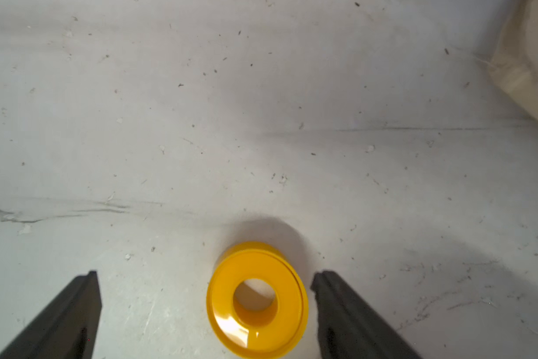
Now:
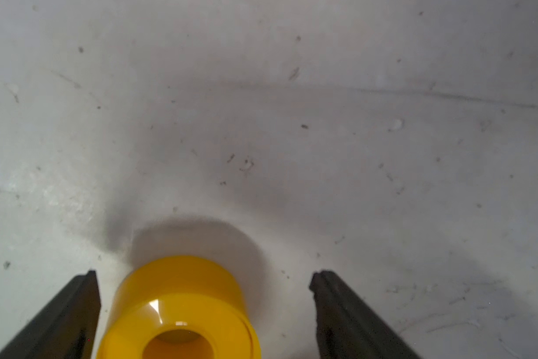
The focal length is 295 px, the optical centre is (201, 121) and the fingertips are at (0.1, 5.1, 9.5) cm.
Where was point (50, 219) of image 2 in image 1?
[177, 218]
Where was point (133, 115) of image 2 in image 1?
[219, 156]
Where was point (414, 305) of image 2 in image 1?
[427, 283]
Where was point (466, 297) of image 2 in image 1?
[471, 276]
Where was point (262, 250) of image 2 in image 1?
[302, 236]
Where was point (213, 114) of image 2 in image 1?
[260, 151]
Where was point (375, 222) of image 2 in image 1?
[376, 214]
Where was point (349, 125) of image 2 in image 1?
[340, 151]
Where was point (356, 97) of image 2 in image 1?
[340, 134]
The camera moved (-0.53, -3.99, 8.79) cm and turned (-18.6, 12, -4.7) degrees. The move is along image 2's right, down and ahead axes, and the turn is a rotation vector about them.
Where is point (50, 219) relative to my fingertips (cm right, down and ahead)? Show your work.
In image 1: (177, 218)
Lens distortion: small
Without the rotation = (177, 218) rotated by (18.6, -12, 4.7) degrees = (111, 116)
Parallax in y = 116 − 219 = -103 px
Pixels from centre = 116 − 121 = -5 px
Depth = (focal length × move down − pixels from centre × move ahead) / parallax = (295 × (-3.99) − (-5) × 8.79) / (-103) = (-1177.05 − (-43.95)) / (-103) = -1133.1 / (-103) = 11.0 cm
Right of the camera ≈ -5.6 cm
Down from the camera ≈ 3.4 cm
Offset = (right, down, depth) − fingertips = (-5.6, 3.4, 11.0) − (0.1, 5.1, 9.5) = (-5.7, -1.7, 1.5) cm
If I closed now, would that point be between the fingertips? no
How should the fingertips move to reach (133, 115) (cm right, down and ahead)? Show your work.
In image 1: (219, 156)
Lens distortion: small, but non-square pixels can throw off triangulation
Depth ≈ 9.8 cm
Right of the camera = (x − centre x) × depth / focal length = (133 − 201) × 9.8 / 295 = -2.3 cm
Down from the camera = (y − centre y) × depth / focal length = (115 − 121) × 9.8 / 295 = -0.2 cm
Offset = (right, down, depth) − fingertips = (-2.3, -0.2, 9.8) − (0.1, 5.1, 9.5) = (-2.4, -5.3, 0.3) cm
If I closed now, would that point be between the fingertips? no
